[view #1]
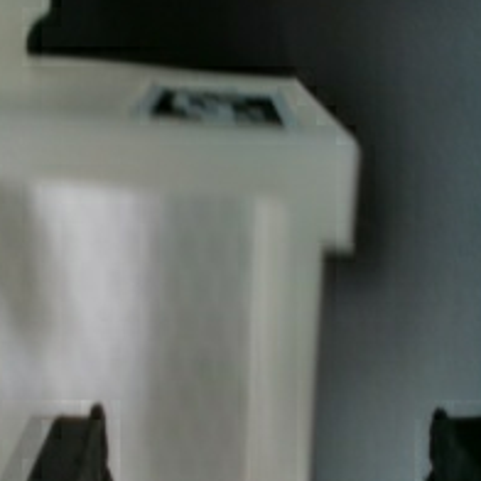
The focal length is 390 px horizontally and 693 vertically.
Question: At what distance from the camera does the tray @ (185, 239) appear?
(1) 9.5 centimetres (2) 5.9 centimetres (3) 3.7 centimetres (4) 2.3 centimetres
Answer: 1

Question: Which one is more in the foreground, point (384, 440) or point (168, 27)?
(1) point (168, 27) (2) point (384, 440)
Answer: 1

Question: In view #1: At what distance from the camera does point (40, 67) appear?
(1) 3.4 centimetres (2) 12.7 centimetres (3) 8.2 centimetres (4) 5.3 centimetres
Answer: 3

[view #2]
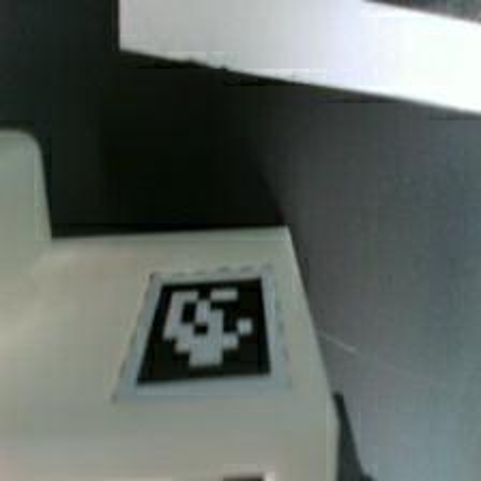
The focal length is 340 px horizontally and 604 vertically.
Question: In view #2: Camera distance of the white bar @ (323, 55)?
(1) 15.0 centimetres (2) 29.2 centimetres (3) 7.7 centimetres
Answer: 3

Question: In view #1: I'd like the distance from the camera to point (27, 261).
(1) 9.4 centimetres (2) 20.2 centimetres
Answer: 1

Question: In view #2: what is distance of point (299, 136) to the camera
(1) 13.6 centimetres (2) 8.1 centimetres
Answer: 2

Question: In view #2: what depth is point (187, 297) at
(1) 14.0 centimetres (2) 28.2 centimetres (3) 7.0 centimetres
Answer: 3

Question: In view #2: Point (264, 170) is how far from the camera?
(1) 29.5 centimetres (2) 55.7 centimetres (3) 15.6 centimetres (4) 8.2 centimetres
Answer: 4

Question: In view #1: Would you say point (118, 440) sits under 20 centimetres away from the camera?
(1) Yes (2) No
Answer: 1

